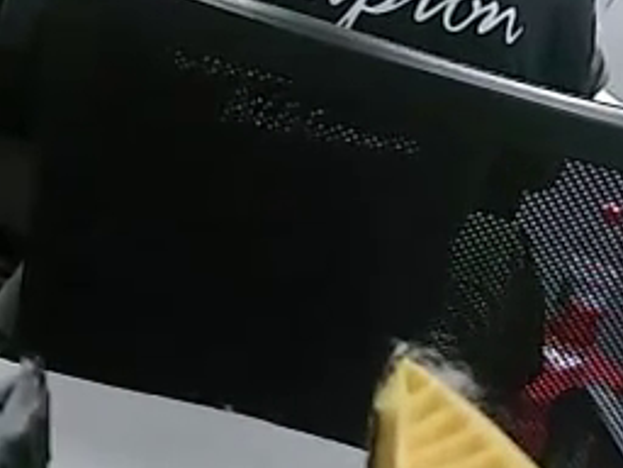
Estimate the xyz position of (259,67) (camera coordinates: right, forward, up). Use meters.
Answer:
(-0.023, 0.495, 0.075)

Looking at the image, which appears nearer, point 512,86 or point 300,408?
point 512,86

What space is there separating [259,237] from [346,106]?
101 millimetres

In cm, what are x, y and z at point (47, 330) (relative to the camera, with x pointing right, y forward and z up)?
(-15.9, 65.4, -5.9)

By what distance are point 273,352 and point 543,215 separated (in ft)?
0.538

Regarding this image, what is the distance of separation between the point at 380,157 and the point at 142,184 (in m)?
0.128

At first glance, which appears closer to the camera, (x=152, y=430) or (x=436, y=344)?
(x=152, y=430)

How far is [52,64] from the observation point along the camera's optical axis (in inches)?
21.26

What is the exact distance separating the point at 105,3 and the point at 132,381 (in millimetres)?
241

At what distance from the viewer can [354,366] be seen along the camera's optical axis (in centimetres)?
61.2

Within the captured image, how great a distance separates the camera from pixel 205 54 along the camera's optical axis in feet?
1.638

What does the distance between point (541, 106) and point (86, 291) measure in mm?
279

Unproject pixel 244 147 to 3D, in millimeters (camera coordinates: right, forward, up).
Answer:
(-32, 534, 42)

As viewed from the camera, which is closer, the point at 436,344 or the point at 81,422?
the point at 81,422

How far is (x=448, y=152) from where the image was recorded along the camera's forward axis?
51.1cm

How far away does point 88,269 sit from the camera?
0.612 meters

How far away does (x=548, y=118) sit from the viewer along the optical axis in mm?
483

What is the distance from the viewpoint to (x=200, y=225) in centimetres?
57.3

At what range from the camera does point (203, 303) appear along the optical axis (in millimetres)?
603

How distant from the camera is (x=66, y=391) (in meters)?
0.497

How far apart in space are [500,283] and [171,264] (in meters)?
0.169
